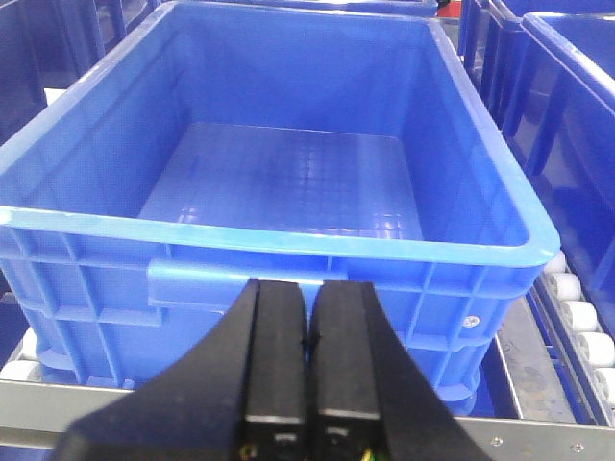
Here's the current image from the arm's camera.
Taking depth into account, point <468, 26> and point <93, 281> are 0.74 m apart.
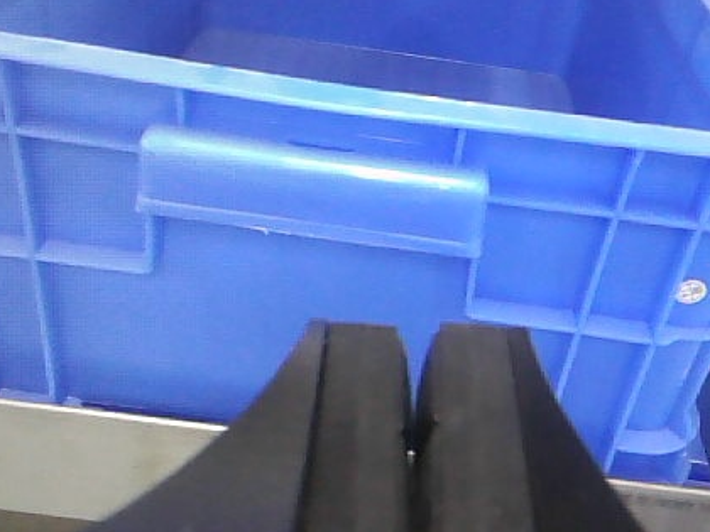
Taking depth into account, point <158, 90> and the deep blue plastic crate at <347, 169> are 0.06 m apart.
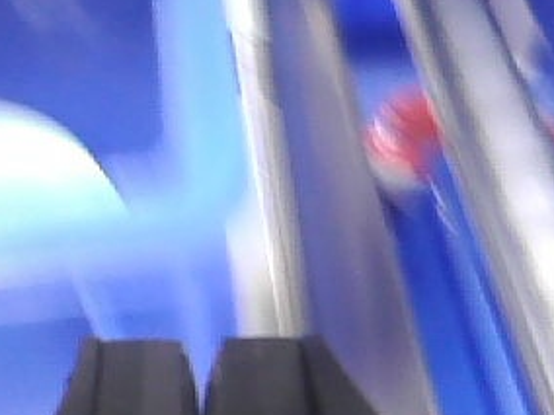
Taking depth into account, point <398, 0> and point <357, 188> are 0.17 m apart.
